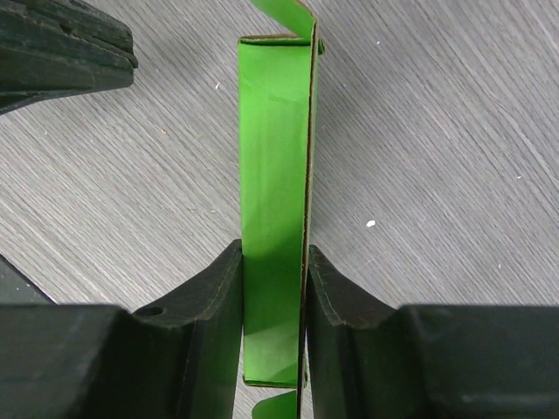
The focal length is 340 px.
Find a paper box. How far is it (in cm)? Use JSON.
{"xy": [273, 157], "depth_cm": 10.7}
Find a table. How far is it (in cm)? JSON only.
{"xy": [453, 174], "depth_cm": 18.6}
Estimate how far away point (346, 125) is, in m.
0.182
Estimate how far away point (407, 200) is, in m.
0.192
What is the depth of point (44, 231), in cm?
20.8
